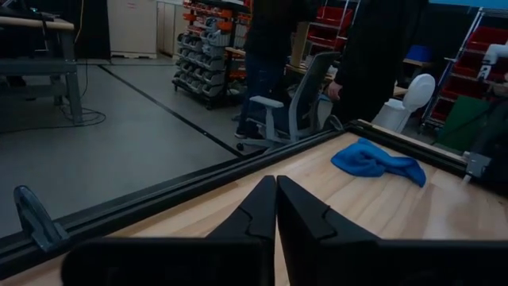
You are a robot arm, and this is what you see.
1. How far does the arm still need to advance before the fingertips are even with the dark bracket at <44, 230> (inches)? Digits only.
4.7
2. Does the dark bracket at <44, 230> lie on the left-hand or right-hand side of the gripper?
left
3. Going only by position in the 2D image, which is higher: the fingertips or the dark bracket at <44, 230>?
the fingertips
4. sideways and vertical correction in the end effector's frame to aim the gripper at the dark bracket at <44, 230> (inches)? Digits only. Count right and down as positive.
[-9.0, 4.6]
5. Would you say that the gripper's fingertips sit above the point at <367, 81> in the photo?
no
